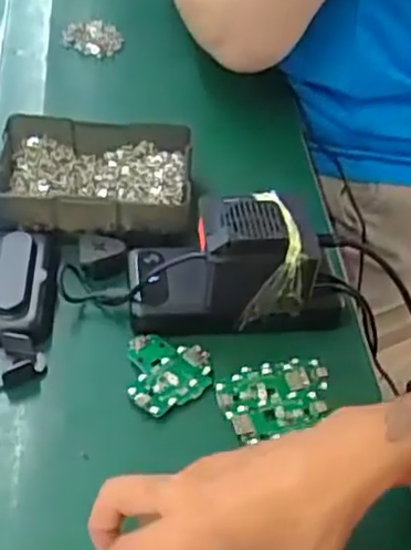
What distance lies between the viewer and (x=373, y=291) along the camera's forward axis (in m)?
0.864

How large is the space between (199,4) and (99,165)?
0.559 ft

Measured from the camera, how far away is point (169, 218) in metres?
0.572

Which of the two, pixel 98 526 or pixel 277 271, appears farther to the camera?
pixel 277 271

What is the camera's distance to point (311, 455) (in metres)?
0.344

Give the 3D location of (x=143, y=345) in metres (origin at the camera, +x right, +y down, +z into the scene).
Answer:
(-0.045, 0.052, 0.503)

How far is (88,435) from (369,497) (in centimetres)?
20.9

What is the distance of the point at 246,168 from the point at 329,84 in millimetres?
120

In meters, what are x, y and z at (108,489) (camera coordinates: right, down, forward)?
(-0.052, 0.114, 0.361)

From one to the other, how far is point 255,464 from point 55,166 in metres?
0.385

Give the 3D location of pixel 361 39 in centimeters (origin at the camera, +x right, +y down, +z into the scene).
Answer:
(14.7, -21.7, 74.2)

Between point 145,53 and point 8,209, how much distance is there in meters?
0.359

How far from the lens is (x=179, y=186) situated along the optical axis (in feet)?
1.991

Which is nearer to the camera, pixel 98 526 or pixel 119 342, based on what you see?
pixel 98 526

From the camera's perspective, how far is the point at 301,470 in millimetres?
336

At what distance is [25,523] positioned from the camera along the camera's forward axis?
413 millimetres

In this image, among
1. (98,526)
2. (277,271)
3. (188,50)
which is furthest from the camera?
(188,50)

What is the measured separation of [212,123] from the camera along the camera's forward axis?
2.648ft

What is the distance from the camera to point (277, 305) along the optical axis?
0.512 metres

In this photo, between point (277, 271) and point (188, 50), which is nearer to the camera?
point (277, 271)

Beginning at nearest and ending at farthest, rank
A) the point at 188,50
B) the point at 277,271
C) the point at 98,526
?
1. the point at 98,526
2. the point at 277,271
3. the point at 188,50

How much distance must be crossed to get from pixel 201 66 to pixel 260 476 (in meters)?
0.580

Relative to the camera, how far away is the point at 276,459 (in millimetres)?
345
